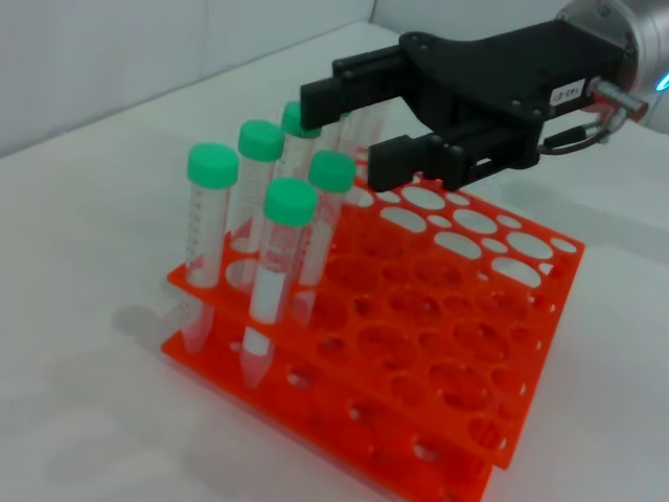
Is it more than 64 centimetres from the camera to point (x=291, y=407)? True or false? False.
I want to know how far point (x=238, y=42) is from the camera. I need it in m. It's about 0.632 metres away.
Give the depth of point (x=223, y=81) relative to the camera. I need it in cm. Roughly 61.7 centimetres from the viewpoint.
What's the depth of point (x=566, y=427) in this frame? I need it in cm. Estimated at 35.0 centimetres.
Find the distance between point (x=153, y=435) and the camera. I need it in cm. About 28.9 centimetres from the camera.
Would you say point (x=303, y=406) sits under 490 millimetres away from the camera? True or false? True.
